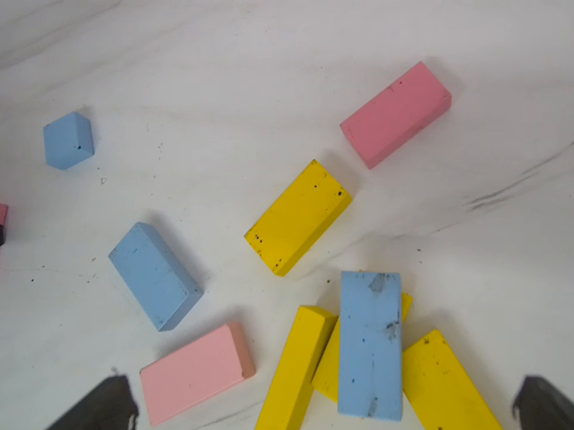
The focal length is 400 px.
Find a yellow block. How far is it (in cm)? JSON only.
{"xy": [316, 199], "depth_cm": 22.9}
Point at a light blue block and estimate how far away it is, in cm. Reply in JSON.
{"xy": [165, 290], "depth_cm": 23.8}
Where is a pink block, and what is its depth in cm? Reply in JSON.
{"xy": [209, 366], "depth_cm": 21.9}
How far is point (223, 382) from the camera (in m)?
0.215
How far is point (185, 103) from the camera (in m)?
0.290
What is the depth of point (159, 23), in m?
0.318
